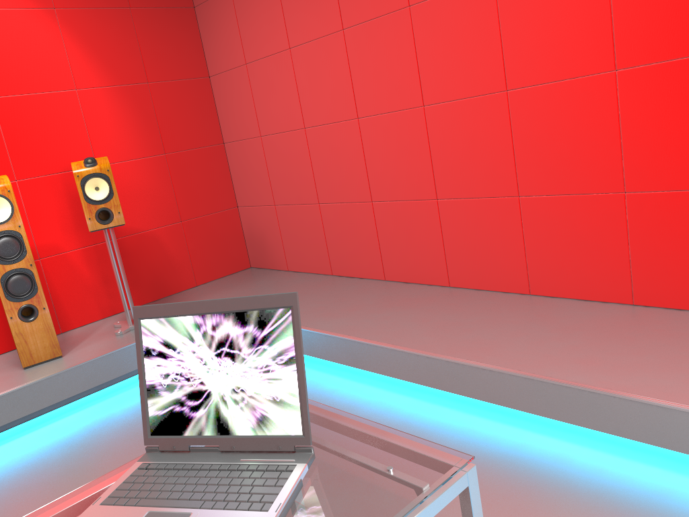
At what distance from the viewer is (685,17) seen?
2175mm

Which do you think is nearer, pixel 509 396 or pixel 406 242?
pixel 509 396

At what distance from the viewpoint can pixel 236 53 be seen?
418cm

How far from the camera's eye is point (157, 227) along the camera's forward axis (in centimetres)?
428

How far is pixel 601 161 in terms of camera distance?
100 inches

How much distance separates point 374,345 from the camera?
8.92ft

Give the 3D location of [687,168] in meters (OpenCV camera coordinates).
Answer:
(1.33, -0.35, 2.31)

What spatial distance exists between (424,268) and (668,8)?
1.75 m

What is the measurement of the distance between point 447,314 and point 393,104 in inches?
47.1

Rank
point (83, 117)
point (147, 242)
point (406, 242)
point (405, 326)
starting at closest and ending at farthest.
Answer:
point (405, 326)
point (406, 242)
point (83, 117)
point (147, 242)

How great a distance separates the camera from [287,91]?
3896 mm

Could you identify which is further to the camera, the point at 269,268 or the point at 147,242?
the point at 269,268

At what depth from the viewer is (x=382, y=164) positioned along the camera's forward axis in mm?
3466

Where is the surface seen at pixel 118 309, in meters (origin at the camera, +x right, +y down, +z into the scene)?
(-1.56, 0.35, 4.11)

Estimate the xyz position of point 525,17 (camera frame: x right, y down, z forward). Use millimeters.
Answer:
(792, -1054, 2607)

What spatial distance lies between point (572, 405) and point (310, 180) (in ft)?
7.92

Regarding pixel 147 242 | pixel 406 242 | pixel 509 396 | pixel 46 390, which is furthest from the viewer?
pixel 147 242

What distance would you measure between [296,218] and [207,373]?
125 inches

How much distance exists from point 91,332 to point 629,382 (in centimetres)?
312

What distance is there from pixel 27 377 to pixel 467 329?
89.4 inches

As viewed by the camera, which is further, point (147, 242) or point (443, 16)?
point (147, 242)

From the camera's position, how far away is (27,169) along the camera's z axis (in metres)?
3.69

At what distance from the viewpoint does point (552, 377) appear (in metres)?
2.09
